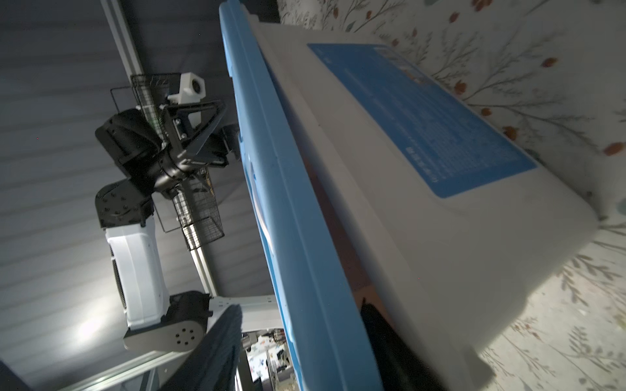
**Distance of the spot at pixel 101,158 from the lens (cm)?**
roughly 55.1 centimeters

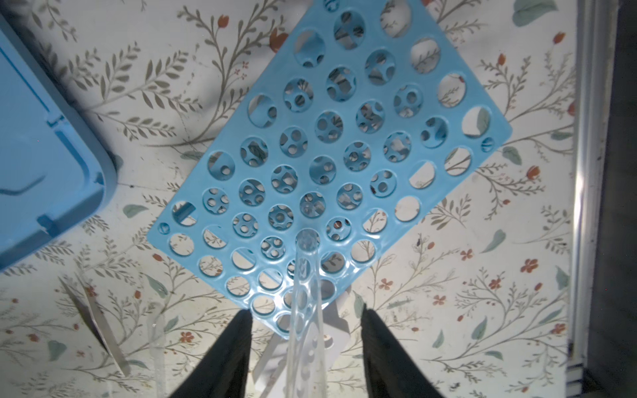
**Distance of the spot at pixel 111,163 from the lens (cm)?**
roughly 18.5 centimeters

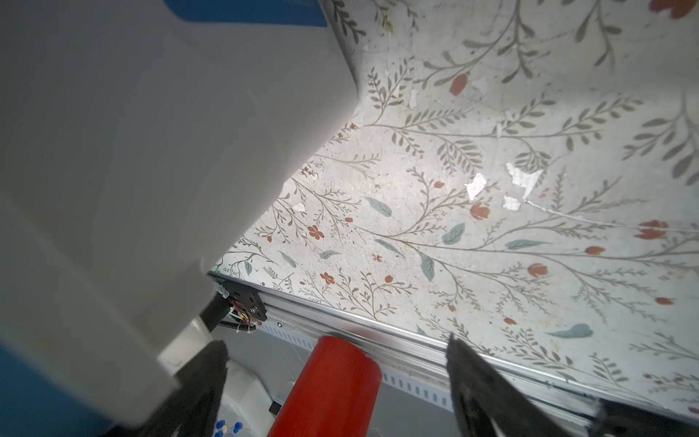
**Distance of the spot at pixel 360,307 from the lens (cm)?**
roughly 29.4 centimeters

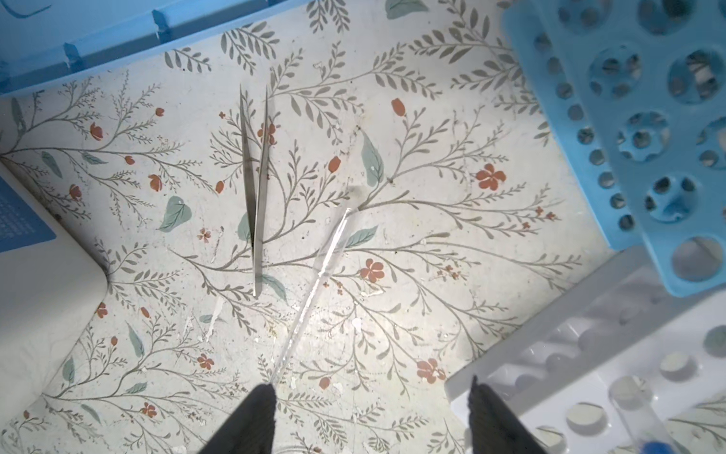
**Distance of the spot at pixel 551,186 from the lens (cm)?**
roughly 17.3 centimeters

